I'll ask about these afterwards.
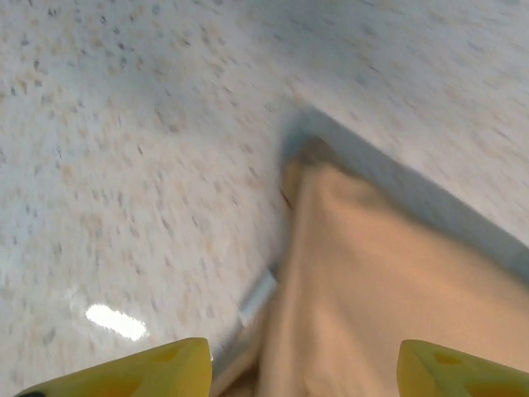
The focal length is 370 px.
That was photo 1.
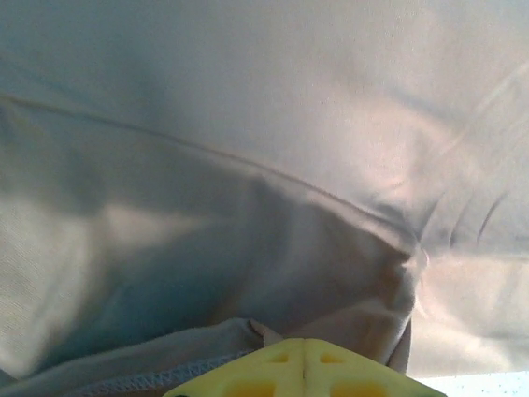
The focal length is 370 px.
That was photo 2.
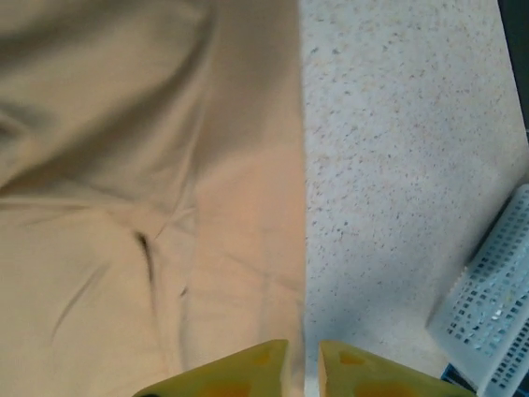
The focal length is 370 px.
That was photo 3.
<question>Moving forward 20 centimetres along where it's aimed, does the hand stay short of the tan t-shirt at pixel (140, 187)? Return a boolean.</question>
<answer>False</answer>
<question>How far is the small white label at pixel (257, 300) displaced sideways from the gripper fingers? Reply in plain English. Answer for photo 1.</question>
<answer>About 2.1 centimetres left, I think.</answer>
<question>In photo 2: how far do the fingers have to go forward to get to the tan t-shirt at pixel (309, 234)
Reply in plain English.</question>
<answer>Approx. 6.7 centimetres.</answer>
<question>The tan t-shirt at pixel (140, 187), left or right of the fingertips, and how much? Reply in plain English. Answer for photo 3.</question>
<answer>About 8.4 centimetres left, I think.</answer>
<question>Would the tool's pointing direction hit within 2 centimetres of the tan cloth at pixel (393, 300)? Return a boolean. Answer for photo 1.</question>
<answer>False</answer>
